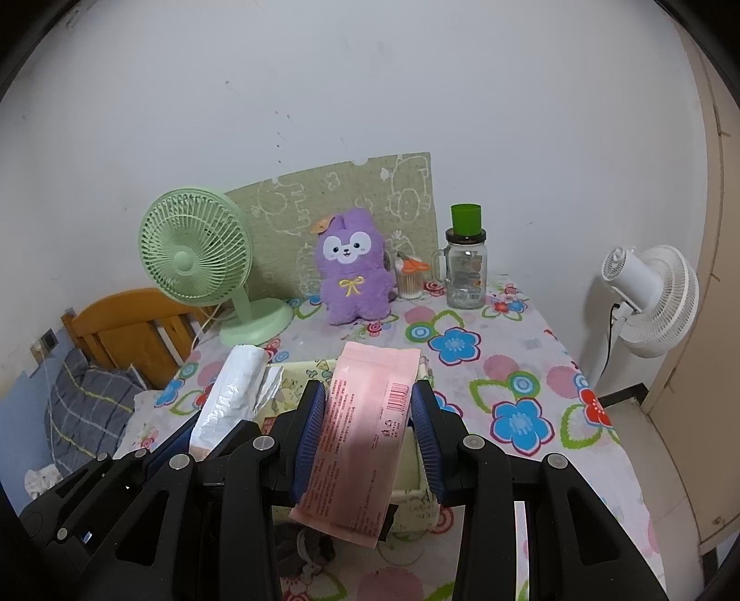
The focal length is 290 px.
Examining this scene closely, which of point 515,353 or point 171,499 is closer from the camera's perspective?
point 171,499

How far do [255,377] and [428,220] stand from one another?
52.0cm

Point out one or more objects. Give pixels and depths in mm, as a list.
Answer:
- pink packet (365, 416): 116 mm
- counter (531, 364): 357 mm

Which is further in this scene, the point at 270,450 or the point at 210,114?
the point at 210,114

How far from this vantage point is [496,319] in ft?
1.518

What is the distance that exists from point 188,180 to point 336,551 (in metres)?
0.734

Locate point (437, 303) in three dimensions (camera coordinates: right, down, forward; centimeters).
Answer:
(13.5, -2.5, 53.7)

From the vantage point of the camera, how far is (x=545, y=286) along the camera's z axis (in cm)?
62.3

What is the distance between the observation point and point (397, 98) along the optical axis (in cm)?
42.9

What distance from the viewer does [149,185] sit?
50.7 cm

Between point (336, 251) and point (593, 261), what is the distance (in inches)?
26.00

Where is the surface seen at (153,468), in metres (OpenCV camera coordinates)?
(-0.091, 0.065, 0.083)

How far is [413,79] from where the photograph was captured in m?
0.404

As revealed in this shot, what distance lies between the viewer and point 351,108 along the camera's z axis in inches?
17.53

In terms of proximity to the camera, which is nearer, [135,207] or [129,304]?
[135,207]

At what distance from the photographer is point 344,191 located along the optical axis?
0.538m

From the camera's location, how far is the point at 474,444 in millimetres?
74

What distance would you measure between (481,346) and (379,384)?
33.7cm
